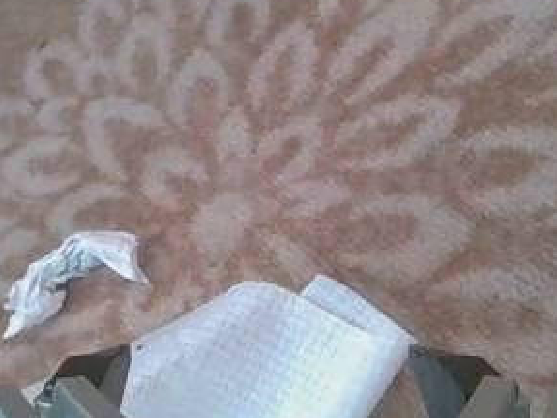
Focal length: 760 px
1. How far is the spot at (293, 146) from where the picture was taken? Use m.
0.337 metres
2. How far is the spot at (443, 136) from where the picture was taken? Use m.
0.304 metres
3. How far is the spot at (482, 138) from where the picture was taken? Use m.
0.296 metres
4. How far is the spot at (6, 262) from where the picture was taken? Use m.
0.389 metres
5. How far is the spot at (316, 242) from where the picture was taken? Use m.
0.308 metres
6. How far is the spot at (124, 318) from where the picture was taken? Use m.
0.334 metres
